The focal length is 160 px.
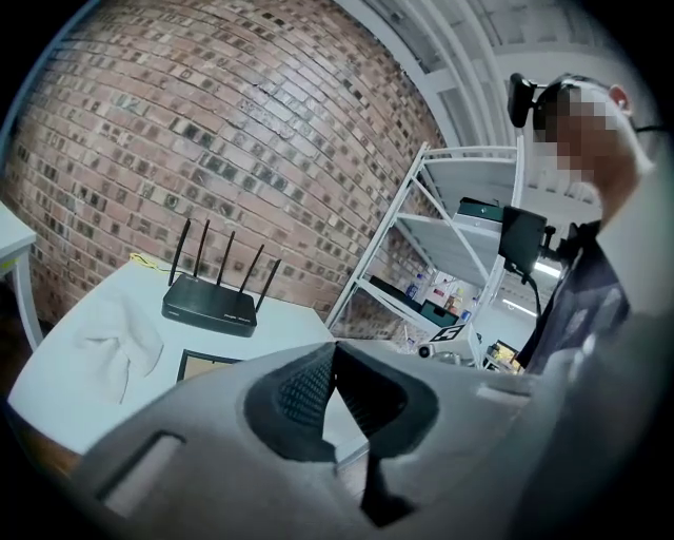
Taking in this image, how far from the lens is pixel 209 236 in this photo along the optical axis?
485 millimetres

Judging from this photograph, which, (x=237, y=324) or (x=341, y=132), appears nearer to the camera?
(x=237, y=324)

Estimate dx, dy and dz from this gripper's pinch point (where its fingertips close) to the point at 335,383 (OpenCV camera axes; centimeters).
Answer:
(-0.9, 3.3, -0.9)

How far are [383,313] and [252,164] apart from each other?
1275mm

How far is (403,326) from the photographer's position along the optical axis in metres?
1.450

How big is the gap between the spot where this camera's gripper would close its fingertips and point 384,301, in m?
0.592

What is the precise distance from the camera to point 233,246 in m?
0.544

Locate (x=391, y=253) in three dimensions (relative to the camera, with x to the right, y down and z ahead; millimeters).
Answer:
(369, -81, 1027)

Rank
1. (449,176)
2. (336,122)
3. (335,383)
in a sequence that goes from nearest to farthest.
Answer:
(335,383) → (336,122) → (449,176)

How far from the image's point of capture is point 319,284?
2.666ft

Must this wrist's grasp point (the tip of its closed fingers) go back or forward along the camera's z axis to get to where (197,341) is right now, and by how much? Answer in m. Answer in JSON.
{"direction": "forward", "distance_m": 0.163}

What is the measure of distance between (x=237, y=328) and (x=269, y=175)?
531 mm

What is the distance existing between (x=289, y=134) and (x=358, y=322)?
3.756 ft

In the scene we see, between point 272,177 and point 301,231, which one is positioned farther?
point 301,231

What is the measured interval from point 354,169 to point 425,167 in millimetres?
551

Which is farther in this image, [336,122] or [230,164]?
[336,122]

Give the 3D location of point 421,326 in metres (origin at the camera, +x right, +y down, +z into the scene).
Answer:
(0.318, 0.226, 0.527)

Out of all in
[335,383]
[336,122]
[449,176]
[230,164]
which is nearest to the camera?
[335,383]

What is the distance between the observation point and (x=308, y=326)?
635 mm

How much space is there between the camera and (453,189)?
2.894ft

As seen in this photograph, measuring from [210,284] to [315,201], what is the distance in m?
0.512

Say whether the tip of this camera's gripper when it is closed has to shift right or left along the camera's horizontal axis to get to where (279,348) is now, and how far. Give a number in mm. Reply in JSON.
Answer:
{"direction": "left", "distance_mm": 175}

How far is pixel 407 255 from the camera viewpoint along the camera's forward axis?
3.718 ft

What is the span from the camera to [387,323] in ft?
4.306

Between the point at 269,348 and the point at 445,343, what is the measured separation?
1.395 feet

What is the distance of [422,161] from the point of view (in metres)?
0.819

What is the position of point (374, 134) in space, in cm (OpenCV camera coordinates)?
(19.8, -68.2, 67.3)
